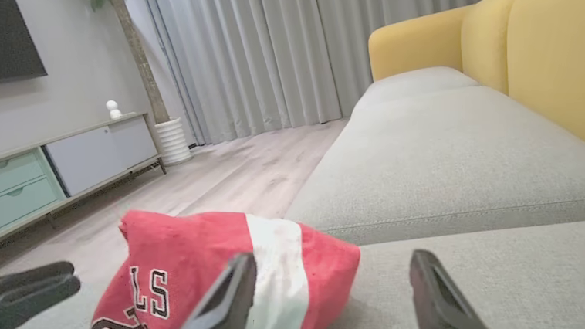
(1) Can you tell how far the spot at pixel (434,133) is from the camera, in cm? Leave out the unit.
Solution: 79.5
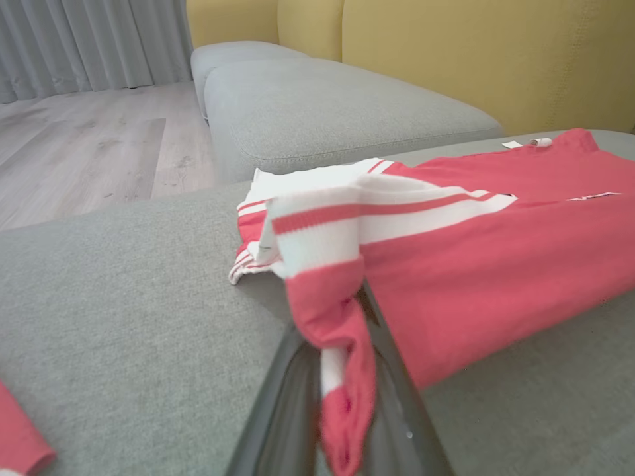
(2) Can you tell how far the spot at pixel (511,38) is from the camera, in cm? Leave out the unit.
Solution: 64.2
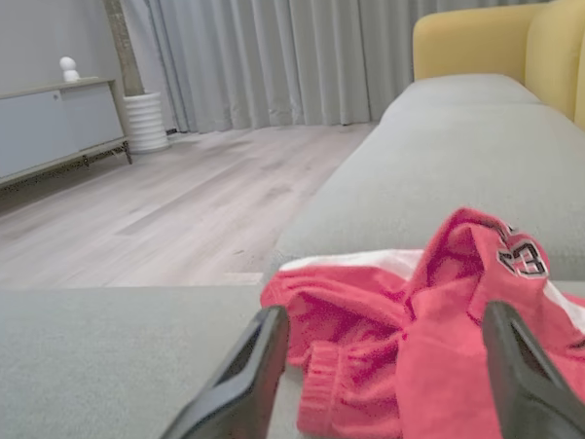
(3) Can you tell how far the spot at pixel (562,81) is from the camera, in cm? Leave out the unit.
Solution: 143.1
